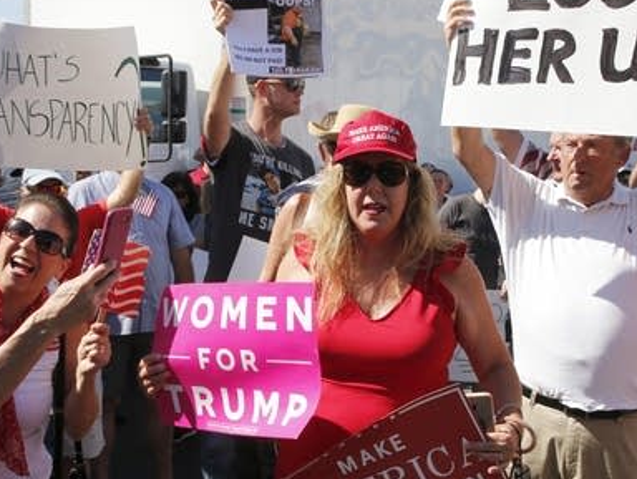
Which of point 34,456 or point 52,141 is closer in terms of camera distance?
point 34,456

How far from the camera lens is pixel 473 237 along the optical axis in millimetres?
6772

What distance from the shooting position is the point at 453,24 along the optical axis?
11.0 feet

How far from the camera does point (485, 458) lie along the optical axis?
2.56 metres

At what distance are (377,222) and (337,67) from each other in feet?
24.3

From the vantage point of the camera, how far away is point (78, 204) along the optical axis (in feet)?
18.7

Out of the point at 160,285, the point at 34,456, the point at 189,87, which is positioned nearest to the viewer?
the point at 34,456

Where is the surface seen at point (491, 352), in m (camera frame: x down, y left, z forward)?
(0.30, -0.46, 2.82)

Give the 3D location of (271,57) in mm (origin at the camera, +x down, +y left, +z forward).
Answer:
(-763, 198, 4365)

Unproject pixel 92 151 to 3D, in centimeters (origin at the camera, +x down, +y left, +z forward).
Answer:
(-36, 93, 427)

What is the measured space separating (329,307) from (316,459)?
386 mm

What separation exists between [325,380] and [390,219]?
45 centimetres

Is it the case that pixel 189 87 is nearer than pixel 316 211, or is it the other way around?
pixel 316 211

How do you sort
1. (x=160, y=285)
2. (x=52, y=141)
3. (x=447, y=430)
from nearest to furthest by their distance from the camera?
(x=447, y=430) → (x=52, y=141) → (x=160, y=285)

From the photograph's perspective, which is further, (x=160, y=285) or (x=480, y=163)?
(x=160, y=285)

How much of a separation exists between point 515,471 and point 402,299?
0.57m

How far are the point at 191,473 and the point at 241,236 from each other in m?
2.41

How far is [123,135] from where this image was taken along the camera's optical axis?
431cm

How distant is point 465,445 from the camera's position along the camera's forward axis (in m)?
2.55

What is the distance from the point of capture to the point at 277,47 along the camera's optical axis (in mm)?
4370

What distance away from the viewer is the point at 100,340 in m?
2.62

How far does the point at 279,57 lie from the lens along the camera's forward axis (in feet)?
14.4

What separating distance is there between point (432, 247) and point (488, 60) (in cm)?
80
